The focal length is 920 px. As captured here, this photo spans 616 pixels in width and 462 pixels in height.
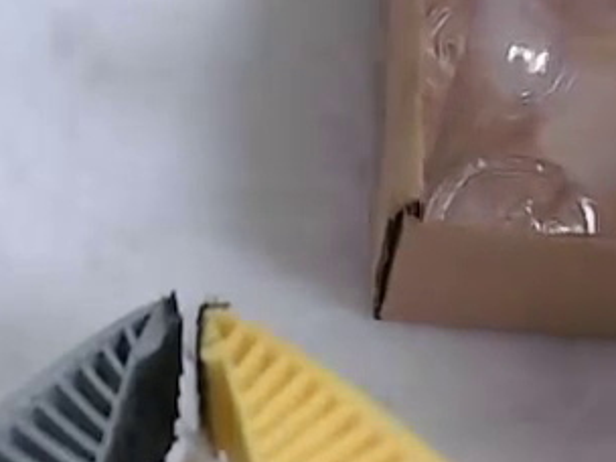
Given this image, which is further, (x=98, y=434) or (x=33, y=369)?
(x=33, y=369)

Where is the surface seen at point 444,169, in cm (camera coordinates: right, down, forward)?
(2.7, -1.2, 18.1)

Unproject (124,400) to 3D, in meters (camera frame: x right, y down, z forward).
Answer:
(-0.023, 0.021, 0.114)

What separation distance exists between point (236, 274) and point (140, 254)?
0.062 ft

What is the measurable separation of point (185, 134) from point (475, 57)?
2.47 inches

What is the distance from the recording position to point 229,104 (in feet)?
0.619

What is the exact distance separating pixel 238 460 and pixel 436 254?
0.047 meters

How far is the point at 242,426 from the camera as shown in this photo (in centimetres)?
11.5

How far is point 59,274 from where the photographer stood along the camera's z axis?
17.3 centimetres

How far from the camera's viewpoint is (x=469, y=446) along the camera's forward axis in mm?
169

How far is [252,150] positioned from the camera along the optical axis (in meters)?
0.185

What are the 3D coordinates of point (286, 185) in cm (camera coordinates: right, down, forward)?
(-0.4, -0.9, 18.4)

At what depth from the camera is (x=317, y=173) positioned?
185 millimetres

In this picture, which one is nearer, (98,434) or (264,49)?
(98,434)

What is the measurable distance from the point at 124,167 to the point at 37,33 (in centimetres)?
3.8

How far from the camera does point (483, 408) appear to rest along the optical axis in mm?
172

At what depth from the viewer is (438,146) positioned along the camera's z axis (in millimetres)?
184

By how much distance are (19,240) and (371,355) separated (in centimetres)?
7.1

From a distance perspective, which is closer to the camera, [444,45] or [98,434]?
[98,434]

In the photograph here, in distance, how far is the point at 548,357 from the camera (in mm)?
177

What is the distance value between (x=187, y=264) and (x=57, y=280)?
0.025 m
